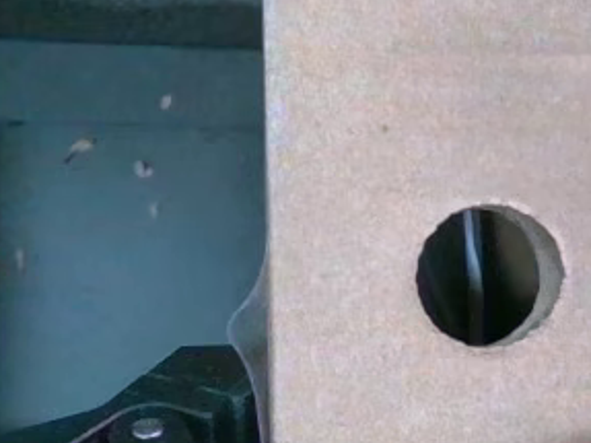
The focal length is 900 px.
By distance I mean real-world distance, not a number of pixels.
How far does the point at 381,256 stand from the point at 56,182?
1.260ft

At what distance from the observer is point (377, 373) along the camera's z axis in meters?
0.118

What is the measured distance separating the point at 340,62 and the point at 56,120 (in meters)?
0.370

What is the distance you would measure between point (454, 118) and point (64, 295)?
1.276 ft

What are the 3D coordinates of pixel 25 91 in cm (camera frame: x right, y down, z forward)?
(-13.1, -6.3, 46.4)

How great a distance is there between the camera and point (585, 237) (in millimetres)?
119

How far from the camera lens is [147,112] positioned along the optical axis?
46.9 centimetres

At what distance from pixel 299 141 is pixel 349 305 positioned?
0.074 feet

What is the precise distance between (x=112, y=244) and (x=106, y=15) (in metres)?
0.119

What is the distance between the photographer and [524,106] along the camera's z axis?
0.392 feet

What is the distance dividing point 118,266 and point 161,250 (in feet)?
0.078

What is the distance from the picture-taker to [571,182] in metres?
0.119

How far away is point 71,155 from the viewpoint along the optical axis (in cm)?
47.8

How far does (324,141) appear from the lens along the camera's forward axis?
11.9 centimetres

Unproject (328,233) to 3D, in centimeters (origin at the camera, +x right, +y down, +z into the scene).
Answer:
(0.5, 0.2, 11.9)

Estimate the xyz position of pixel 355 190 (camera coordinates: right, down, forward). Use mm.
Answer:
(8, -4, 119)

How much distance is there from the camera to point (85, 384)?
479 mm

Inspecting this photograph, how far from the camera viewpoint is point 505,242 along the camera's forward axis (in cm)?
12.5
